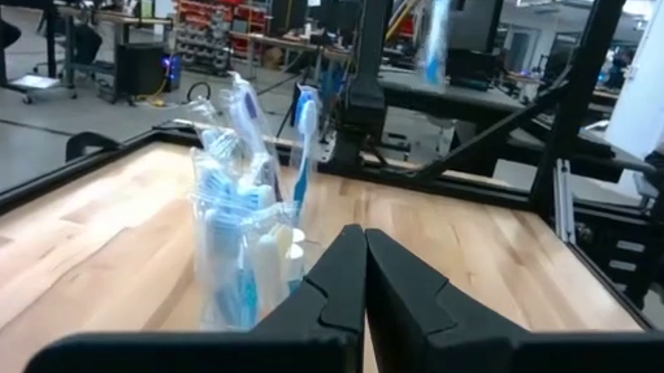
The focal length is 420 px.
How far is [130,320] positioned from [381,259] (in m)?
0.303

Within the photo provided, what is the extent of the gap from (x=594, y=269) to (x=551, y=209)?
0.559 ft

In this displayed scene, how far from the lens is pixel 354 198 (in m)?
0.582

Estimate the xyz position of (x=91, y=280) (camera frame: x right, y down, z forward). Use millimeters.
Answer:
(-208, 81, 361)

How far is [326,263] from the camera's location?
8.4cm

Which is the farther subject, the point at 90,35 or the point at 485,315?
the point at 90,35

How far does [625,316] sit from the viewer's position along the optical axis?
0.410 meters

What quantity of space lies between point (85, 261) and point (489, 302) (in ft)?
1.241

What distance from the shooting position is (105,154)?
583mm

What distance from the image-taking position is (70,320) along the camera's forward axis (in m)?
0.317

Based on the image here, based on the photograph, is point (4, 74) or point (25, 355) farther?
point (4, 74)

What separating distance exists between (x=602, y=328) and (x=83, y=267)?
18.63 inches

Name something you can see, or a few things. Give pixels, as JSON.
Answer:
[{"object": "station", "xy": [246, 226]}]

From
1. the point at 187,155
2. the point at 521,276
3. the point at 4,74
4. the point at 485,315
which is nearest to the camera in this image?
the point at 485,315

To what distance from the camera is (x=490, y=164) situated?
2.496ft

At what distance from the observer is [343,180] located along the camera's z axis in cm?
63.6

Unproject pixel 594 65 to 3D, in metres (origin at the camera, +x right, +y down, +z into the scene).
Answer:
(0.423, -0.196, 0.675)

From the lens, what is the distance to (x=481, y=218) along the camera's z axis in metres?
0.570
